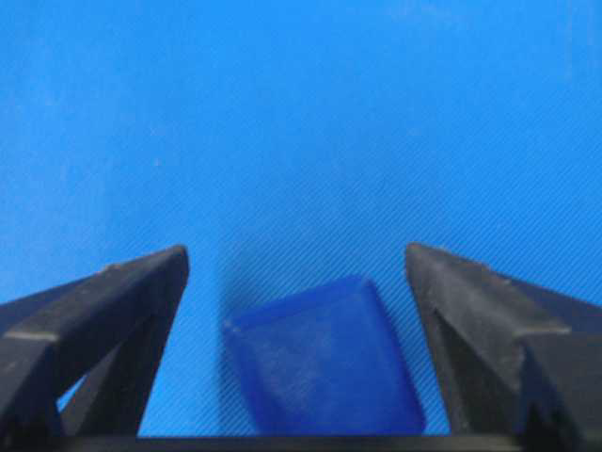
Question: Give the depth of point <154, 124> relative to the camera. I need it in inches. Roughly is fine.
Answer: approx. 8 in

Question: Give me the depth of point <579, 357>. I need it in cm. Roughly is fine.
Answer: approx. 8 cm

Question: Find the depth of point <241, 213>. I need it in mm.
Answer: approx. 191 mm

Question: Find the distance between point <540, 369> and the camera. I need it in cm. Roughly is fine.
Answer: approx. 8 cm

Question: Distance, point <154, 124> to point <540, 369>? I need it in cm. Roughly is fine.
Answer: approx. 15 cm

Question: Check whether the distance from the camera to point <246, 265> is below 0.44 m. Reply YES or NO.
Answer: YES

